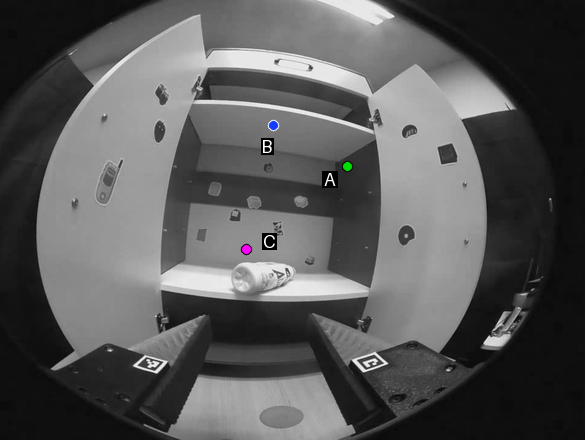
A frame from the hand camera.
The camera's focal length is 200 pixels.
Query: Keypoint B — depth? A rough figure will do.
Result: I'd estimate 46 cm.
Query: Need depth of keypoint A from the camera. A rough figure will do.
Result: The camera is 63 cm from keypoint A.
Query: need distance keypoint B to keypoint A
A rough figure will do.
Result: About 30 cm apart.
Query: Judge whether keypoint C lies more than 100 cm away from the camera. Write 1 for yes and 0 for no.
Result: 0
